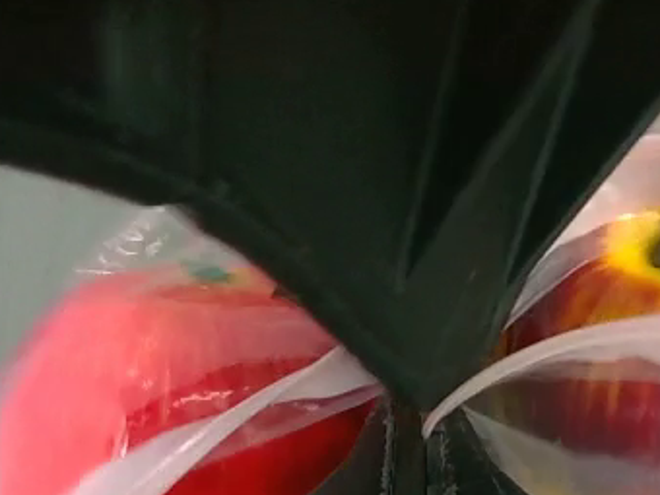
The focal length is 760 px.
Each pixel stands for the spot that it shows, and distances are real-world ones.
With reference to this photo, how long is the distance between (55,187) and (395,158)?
1.184 feet

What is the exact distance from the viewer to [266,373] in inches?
5.49

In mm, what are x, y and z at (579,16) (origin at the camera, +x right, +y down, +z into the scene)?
(23, -21, 70)

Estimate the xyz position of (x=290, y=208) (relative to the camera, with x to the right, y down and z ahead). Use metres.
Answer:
(-0.004, -0.004, 0.076)

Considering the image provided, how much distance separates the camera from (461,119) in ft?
0.266

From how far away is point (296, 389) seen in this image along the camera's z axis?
13.4 cm

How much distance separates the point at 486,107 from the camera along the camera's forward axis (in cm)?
7.9

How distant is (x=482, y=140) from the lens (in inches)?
3.18

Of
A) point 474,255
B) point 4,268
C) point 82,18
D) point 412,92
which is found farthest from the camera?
point 4,268

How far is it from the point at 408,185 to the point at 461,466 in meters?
0.041

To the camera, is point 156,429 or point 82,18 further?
point 156,429

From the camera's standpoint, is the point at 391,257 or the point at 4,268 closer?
the point at 391,257

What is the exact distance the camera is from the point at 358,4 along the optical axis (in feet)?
0.225

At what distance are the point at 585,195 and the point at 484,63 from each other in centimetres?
2.9

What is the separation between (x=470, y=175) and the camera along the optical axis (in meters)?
0.084

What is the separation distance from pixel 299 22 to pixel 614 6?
0.125ft

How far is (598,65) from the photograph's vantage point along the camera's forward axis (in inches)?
3.41
